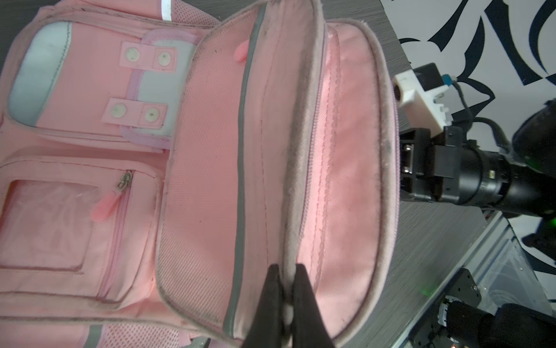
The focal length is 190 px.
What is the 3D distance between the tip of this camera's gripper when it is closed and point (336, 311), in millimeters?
33

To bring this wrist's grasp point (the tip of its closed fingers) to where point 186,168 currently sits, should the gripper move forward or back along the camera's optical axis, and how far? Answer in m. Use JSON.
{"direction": "forward", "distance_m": 0.083}

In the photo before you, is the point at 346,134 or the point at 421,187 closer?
the point at 346,134

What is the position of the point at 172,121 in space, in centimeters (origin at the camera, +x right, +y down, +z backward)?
(-12.2, -4.7, -21.4)

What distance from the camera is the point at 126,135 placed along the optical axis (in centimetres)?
20.9

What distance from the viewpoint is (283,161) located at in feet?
0.32

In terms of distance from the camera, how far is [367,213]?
101mm

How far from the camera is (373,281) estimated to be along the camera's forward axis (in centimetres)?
9.8

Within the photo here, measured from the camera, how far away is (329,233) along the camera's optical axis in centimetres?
10.3

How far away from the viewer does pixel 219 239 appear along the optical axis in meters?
0.15

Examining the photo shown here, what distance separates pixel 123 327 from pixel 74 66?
0.25 meters

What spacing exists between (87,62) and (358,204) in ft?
1.01

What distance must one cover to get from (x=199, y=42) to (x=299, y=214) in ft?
0.73

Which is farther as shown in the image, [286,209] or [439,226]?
[439,226]

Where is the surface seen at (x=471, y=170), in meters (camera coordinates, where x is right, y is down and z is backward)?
(0.179, 0.003, -0.186)

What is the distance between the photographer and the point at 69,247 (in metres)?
0.17

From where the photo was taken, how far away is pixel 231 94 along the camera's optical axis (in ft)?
0.57

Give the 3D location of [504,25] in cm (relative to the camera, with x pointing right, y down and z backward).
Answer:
(42.4, -25.4, -37.3)

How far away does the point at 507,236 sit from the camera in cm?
49.5

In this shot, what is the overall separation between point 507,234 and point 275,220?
2.342ft

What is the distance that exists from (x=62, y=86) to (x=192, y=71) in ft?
0.46

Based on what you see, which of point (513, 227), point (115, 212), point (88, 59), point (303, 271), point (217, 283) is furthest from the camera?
point (513, 227)

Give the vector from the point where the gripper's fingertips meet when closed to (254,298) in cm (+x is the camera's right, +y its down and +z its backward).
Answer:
(-1.4, 1.1, -0.4)

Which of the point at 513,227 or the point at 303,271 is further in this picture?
the point at 513,227

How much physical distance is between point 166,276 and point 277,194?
0.420 feet

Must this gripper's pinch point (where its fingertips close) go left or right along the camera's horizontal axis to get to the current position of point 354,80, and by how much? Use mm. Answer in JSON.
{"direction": "right", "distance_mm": 41}

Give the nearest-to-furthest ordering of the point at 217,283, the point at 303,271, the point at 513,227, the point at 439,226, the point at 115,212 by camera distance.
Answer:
the point at 303,271 < the point at 217,283 < the point at 115,212 < the point at 439,226 < the point at 513,227
